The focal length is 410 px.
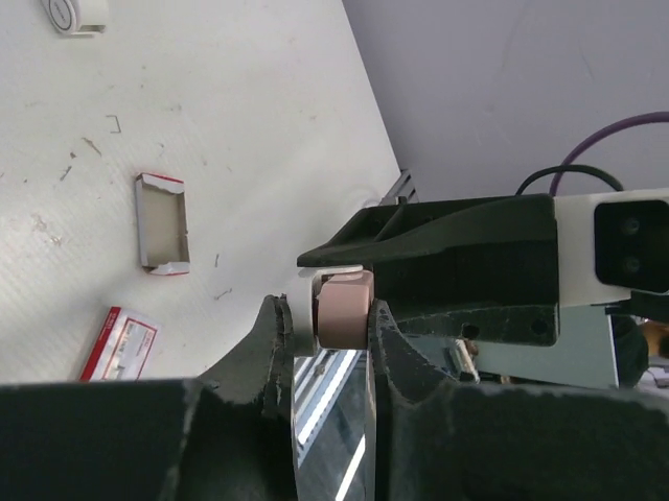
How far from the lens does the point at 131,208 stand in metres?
0.307

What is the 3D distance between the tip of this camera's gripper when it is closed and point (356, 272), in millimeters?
21

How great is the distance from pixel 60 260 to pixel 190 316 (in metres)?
0.109

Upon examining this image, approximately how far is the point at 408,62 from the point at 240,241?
0.451 meters

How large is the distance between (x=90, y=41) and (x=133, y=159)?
8.7cm

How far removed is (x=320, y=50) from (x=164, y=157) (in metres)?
0.315

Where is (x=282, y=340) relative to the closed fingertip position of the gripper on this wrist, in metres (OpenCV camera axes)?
(-0.013, 0.003, -0.050)

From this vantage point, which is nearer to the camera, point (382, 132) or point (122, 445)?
point (122, 445)

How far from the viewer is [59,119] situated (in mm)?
270

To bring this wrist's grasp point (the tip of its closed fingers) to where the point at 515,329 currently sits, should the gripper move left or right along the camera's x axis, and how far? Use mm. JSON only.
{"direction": "right", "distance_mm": 89}

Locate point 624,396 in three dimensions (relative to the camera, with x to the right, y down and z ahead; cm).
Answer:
(2.3, 1.1, 3.3)

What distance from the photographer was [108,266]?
288 millimetres

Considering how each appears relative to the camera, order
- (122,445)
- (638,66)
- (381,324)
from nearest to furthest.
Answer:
(122,445) < (381,324) < (638,66)

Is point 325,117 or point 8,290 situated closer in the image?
point 8,290

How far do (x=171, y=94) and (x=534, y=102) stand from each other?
528 mm

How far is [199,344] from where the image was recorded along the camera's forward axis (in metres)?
0.346

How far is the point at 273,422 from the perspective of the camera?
66mm

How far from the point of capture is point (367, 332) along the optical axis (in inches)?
4.85

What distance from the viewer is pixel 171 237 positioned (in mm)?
331

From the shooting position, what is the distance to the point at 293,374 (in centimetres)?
9.0

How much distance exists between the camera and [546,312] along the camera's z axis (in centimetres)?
19.6

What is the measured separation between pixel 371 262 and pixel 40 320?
0.697 feet

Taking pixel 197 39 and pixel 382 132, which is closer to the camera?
pixel 197 39

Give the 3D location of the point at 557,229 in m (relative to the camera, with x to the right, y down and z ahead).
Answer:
(0.113, -0.013, 0.206)

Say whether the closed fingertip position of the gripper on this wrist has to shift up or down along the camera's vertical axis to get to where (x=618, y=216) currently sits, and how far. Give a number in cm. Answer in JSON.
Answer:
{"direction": "up", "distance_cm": 3.6}

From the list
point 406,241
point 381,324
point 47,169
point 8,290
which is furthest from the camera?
point 47,169

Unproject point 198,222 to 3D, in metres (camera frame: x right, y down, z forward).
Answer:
(-0.119, -0.028, 0.357)
